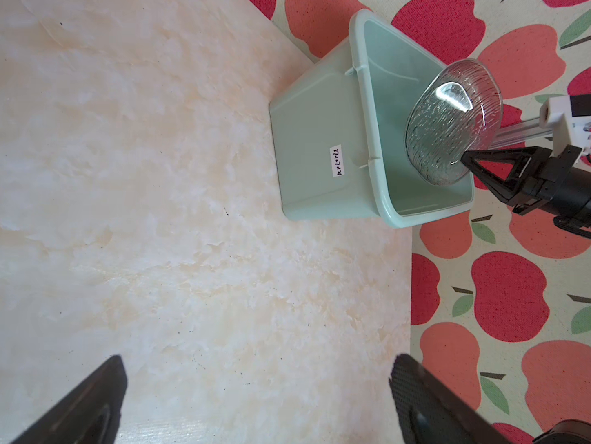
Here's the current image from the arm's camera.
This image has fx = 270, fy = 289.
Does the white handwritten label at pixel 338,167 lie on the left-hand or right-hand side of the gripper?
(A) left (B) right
(B) right
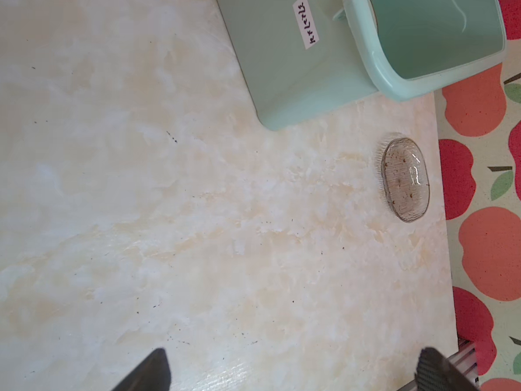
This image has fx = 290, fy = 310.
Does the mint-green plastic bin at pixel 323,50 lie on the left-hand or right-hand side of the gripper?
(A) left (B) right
(B) right
